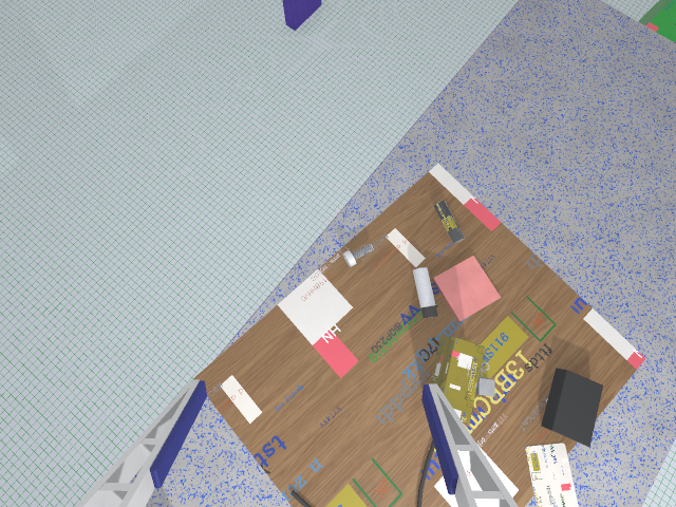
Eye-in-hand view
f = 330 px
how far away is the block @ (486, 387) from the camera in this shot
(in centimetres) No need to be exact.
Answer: Maybe 43 cm.
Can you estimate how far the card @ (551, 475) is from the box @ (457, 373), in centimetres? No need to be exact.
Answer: I'd say 20 cm.
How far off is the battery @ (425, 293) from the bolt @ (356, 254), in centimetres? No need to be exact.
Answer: About 11 cm, straight-line.
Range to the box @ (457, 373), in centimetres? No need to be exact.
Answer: Its depth is about 40 cm.
